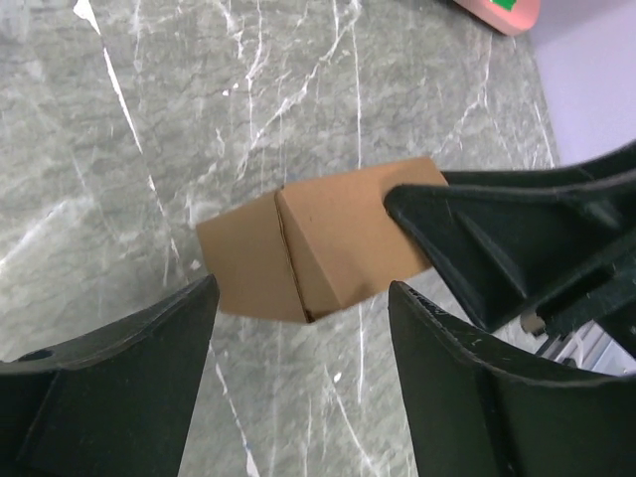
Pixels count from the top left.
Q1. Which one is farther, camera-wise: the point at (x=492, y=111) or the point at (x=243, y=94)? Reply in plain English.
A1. Looks like the point at (x=492, y=111).

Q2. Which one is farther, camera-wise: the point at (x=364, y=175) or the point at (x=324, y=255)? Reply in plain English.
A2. Looks like the point at (x=364, y=175).

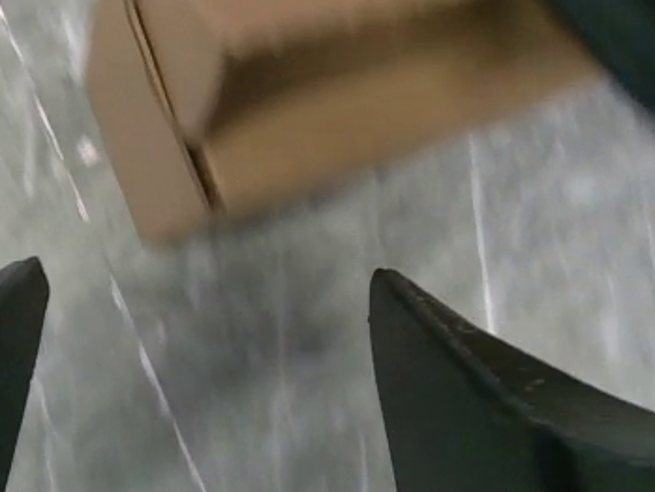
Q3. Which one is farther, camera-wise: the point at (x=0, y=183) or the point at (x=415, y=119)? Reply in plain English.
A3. Looks like the point at (x=0, y=183).

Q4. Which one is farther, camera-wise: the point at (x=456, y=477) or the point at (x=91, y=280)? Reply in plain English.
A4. Looks like the point at (x=91, y=280).

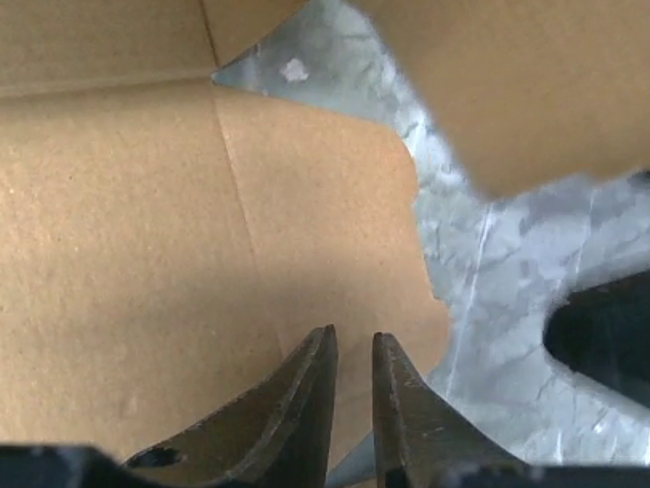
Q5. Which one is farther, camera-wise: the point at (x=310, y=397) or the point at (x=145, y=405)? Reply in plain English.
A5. Looks like the point at (x=145, y=405).

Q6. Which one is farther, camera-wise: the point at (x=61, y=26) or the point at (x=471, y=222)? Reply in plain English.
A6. Looks like the point at (x=471, y=222).

